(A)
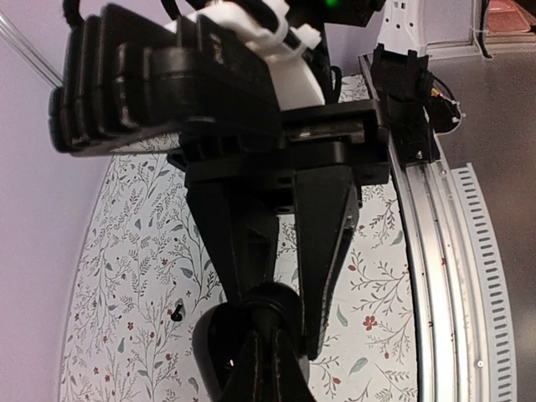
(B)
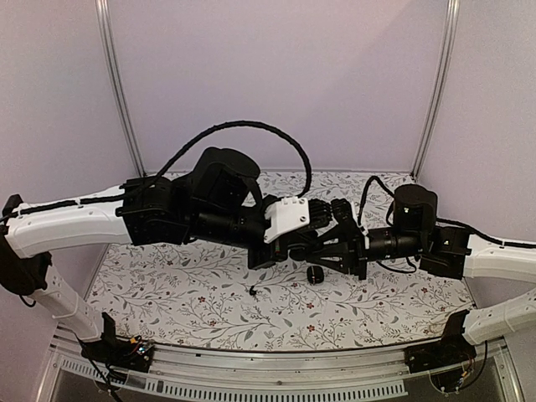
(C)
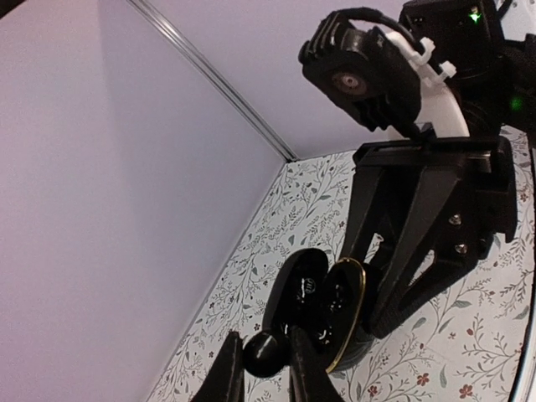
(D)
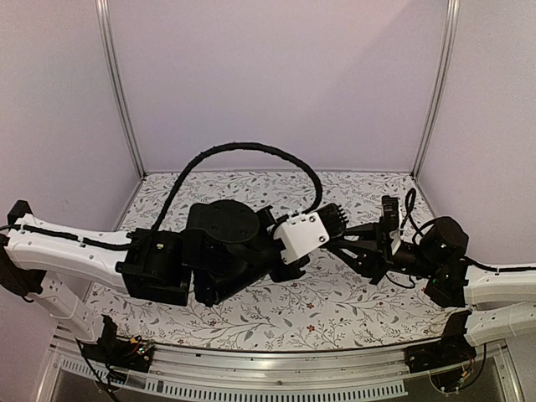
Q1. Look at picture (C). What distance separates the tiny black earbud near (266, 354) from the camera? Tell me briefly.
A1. 0.083 m from the camera.

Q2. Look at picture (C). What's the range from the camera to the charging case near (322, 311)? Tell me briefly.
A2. 0.117 m or so.

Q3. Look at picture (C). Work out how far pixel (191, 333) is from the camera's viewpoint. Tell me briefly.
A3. 0.676 m.

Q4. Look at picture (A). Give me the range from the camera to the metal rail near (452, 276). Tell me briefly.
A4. 0.306 m or so.

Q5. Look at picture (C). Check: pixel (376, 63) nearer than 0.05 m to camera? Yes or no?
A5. no

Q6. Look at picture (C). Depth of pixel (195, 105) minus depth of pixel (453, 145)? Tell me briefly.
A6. by 0.659 m

